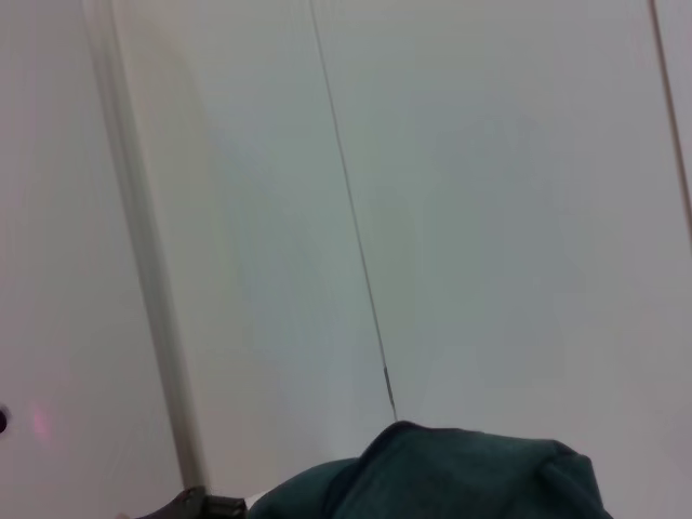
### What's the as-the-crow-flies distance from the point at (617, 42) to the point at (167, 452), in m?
0.998 m

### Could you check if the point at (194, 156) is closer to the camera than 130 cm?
yes

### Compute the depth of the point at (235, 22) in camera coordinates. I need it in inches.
30.4 in

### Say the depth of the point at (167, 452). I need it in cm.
114.5 cm

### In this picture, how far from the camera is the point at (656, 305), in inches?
16.9 in

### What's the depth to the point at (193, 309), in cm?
105.9 cm

